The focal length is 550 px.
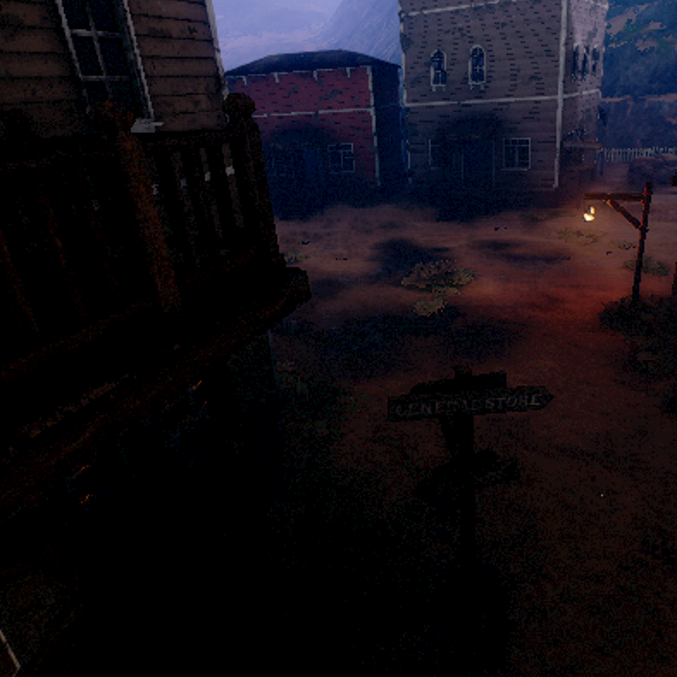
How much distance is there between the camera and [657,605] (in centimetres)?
630

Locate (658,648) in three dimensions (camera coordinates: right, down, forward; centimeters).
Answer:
(364, 352, 584)

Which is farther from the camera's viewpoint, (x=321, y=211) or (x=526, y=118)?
(x=321, y=211)

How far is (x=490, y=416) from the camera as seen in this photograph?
34.5ft

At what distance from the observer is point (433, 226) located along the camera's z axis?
81.7ft

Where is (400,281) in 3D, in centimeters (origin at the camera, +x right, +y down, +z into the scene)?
(214, -191, 1827)

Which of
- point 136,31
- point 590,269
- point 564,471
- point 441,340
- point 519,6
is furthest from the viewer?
point 519,6

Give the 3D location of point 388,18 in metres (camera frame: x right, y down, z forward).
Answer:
(7.55, -46.33, 79.35)

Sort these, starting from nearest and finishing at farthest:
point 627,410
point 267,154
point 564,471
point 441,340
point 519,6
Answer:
point 564,471 < point 627,410 < point 441,340 < point 519,6 < point 267,154

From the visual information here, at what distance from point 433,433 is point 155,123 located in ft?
22.2

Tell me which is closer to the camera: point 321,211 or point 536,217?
point 536,217

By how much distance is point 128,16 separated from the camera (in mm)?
6493

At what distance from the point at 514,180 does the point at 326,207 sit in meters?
9.97

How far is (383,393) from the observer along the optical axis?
38.9ft

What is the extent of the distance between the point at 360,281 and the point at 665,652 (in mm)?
14305

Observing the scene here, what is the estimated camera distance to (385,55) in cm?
7193

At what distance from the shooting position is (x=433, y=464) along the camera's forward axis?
9431 millimetres

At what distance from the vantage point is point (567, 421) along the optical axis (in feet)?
32.9

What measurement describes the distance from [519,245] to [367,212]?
9470 mm

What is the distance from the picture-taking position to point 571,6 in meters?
22.7

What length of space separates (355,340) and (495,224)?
12675 millimetres

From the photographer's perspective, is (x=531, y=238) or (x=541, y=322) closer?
(x=541, y=322)

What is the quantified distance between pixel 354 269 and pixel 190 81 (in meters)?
12.8
